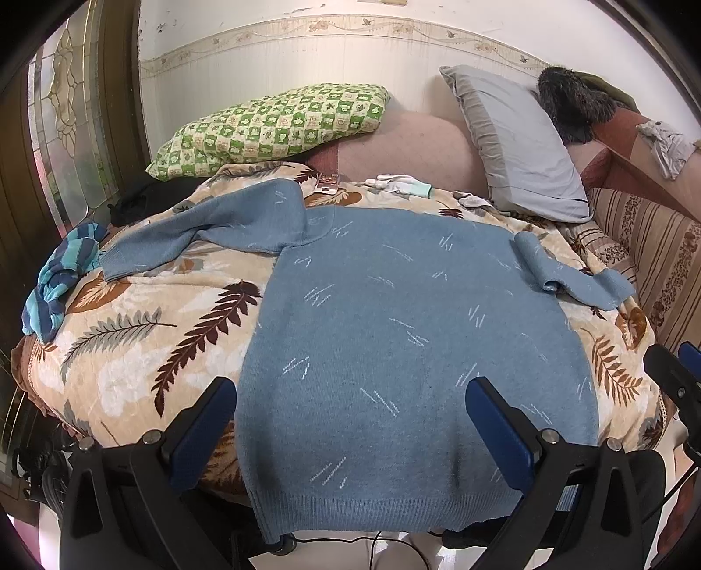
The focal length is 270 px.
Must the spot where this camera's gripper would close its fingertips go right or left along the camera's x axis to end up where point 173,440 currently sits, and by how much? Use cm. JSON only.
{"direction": "left", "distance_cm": 5.6}

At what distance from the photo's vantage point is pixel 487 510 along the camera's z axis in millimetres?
181

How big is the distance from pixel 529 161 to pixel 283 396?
76.5 centimetres

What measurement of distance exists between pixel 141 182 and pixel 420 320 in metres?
0.775

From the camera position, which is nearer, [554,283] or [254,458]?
[254,458]

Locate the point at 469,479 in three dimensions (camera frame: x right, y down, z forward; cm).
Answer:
(11.7, 17.4, 20.2)

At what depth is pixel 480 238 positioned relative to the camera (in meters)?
0.500

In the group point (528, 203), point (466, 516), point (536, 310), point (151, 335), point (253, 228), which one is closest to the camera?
point (466, 516)

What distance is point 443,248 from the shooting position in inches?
18.37

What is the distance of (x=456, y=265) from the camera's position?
1.428ft

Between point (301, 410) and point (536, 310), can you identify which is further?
point (536, 310)

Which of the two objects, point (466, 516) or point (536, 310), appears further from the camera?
point (536, 310)

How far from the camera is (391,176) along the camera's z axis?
0.665 m

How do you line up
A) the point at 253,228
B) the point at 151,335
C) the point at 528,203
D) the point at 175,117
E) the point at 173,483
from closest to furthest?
1. the point at 173,483
2. the point at 151,335
3. the point at 253,228
4. the point at 528,203
5. the point at 175,117

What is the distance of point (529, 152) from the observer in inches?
20.66

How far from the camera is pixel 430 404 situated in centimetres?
25.5

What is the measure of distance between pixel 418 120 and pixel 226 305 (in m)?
0.732

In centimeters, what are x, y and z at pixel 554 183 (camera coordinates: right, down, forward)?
(56.0, -32.1, 52.3)

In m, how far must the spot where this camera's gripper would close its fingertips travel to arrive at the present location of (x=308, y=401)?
0.144

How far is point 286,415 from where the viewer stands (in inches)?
9.44

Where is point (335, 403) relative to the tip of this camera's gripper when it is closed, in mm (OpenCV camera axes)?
(-14, 67, 123)

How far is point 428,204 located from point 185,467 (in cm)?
66.8

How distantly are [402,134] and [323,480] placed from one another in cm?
78.1

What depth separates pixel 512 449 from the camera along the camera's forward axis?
67mm

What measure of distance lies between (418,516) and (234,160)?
0.811m

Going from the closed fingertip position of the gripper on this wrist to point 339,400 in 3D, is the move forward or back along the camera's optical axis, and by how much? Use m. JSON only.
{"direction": "forward", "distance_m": 0.125}

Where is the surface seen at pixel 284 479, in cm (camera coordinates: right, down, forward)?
(-6.0, 16.2, 20.2)
